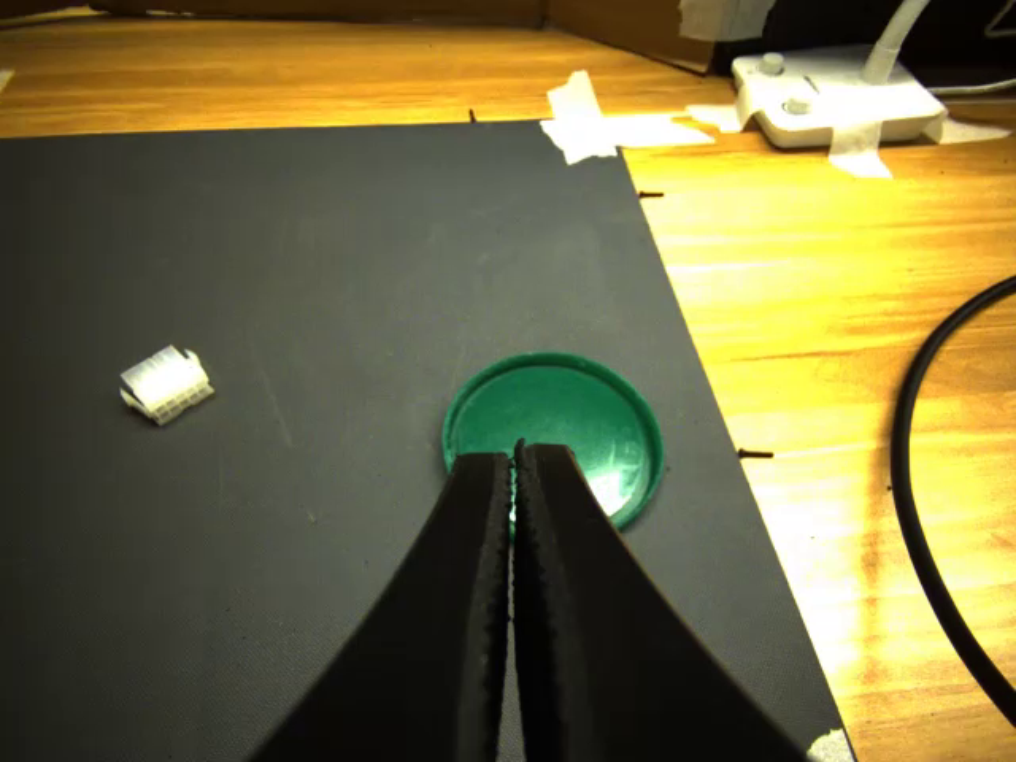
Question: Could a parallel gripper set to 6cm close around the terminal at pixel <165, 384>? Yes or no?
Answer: yes

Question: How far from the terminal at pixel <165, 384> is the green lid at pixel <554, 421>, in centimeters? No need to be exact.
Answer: 13cm

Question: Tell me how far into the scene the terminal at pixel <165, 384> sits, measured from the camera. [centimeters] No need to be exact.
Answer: 33cm

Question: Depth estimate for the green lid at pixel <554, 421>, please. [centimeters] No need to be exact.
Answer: 34cm

